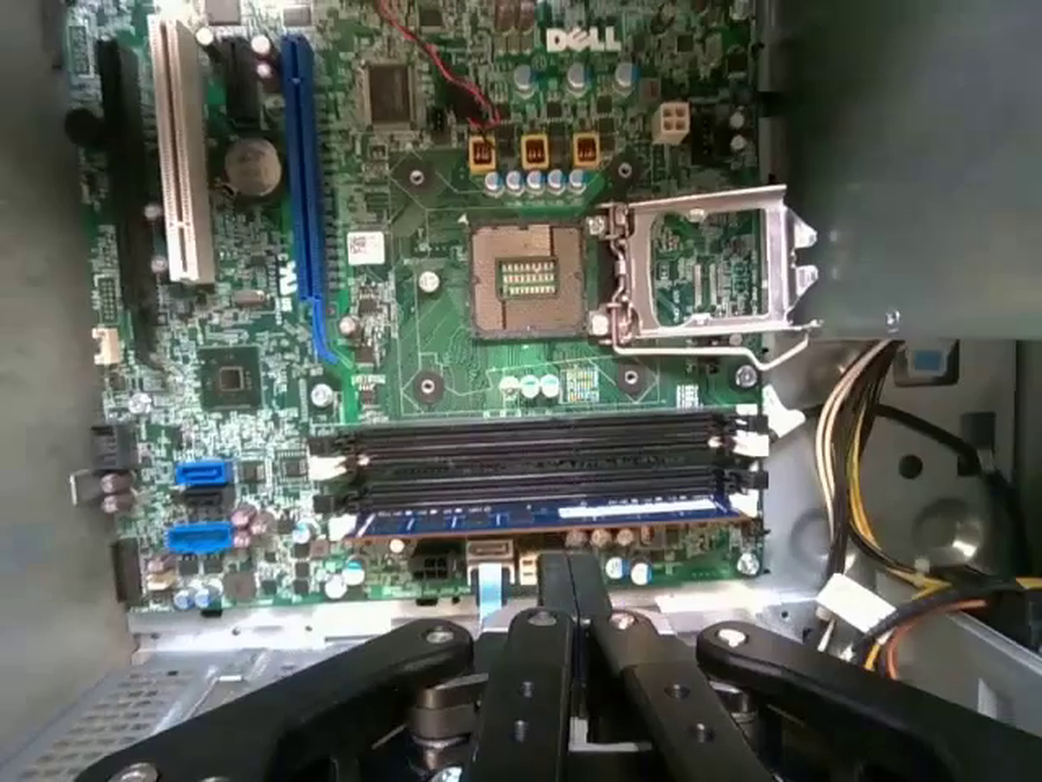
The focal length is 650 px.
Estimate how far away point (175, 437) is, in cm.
23.6
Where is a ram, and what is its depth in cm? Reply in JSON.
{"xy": [539, 512], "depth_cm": 22.7}
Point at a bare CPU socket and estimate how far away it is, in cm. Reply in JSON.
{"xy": [529, 279], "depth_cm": 23.5}
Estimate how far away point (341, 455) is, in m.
0.225
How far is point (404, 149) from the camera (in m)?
0.230
